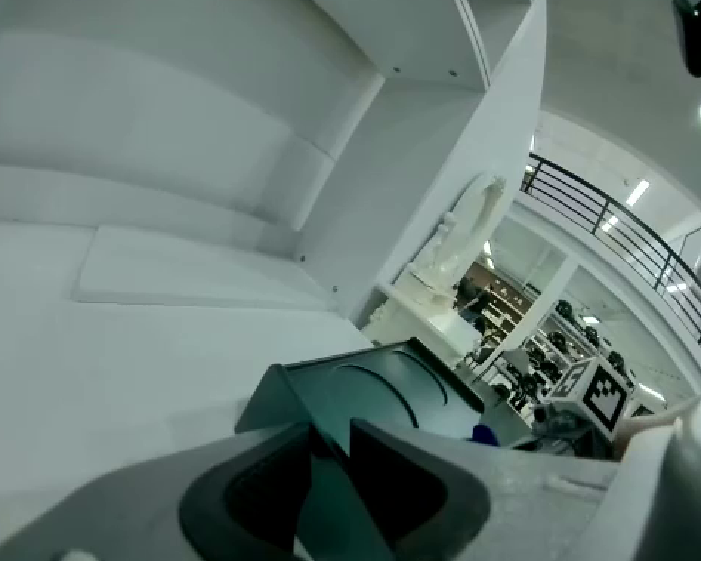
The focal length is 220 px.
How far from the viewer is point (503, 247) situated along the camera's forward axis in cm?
392.4

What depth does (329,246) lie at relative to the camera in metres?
0.49

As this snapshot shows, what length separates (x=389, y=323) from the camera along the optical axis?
3.092ft

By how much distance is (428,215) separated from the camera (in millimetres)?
899

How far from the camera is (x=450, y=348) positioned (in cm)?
83.0

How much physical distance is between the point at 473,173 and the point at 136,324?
4.049ft

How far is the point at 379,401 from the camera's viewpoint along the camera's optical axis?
157 millimetres

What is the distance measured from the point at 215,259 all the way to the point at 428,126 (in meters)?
0.45

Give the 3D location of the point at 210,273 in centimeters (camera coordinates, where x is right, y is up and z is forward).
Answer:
(-20.5, 1.5, 29.2)

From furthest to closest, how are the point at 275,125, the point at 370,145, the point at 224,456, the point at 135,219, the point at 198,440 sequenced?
the point at 370,145, the point at 275,125, the point at 135,219, the point at 198,440, the point at 224,456

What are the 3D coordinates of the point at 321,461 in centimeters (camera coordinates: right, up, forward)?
(-1.4, -9.7, 9.6)

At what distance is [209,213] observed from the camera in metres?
0.36

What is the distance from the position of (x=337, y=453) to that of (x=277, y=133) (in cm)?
49.7

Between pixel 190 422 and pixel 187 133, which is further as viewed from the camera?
pixel 187 133

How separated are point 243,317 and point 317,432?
0.684ft

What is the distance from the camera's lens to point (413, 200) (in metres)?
0.39

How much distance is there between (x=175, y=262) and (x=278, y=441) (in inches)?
11.89

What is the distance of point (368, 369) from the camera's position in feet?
0.62

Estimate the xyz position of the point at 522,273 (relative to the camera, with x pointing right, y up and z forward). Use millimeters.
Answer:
(3453, 234, 3979)

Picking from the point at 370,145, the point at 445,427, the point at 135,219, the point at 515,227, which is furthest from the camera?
the point at 515,227

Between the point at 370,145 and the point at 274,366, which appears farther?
the point at 370,145

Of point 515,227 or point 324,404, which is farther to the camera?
point 515,227

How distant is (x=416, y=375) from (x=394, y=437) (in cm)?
16.7
